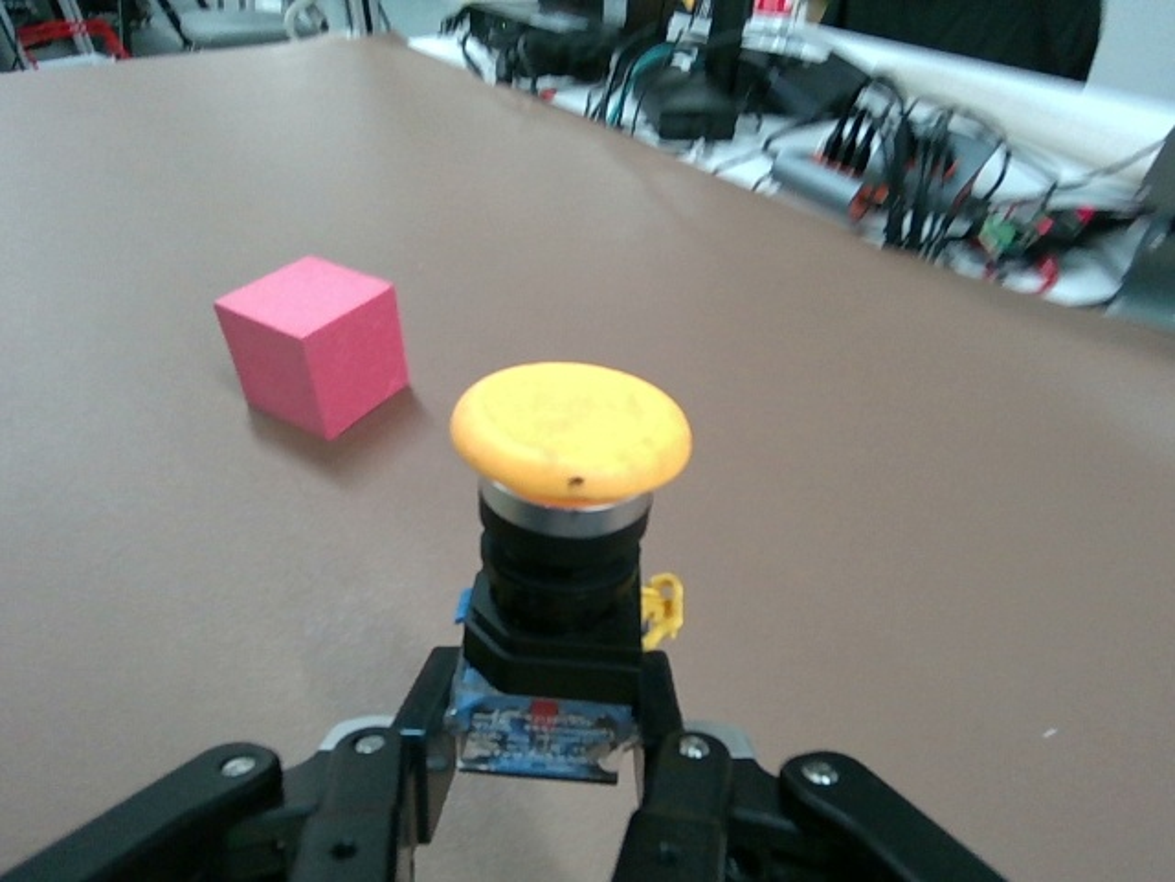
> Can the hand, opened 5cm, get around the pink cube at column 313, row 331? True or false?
false
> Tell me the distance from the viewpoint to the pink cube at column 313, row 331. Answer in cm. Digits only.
31.0
